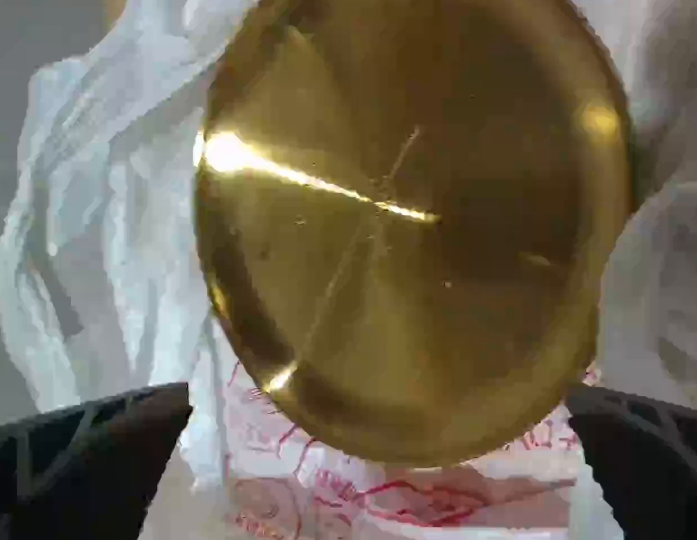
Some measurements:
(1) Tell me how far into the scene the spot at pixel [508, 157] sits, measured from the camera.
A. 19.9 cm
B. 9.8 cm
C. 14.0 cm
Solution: A. 19.9 cm
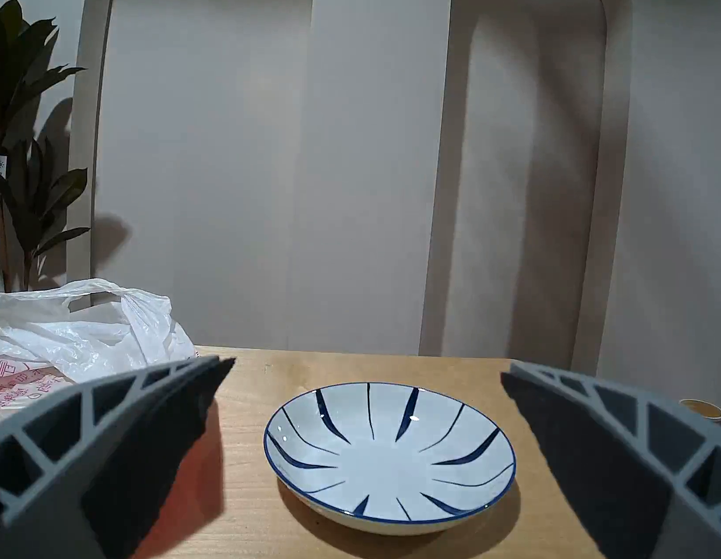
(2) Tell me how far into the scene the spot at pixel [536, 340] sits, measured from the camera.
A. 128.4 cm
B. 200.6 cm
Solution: B. 200.6 cm
